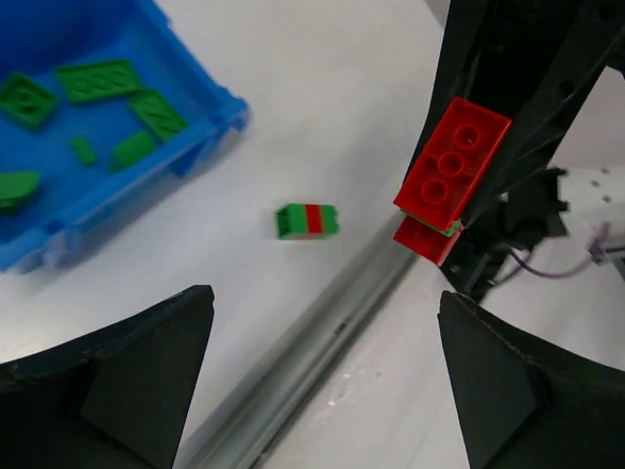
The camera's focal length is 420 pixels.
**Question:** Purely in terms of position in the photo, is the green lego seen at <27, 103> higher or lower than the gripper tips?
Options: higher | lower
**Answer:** higher

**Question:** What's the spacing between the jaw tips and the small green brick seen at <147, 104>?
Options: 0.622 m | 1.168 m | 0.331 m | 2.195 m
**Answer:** 0.331 m

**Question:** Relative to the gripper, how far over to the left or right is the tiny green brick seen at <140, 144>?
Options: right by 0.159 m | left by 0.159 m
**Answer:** left by 0.159 m

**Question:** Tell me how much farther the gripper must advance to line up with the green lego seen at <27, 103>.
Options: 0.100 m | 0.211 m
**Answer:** 0.211 m

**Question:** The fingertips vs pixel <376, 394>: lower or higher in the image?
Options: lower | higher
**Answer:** higher

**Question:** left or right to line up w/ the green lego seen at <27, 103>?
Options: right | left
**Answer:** left

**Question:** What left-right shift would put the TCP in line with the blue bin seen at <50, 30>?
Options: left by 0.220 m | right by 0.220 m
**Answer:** left by 0.220 m

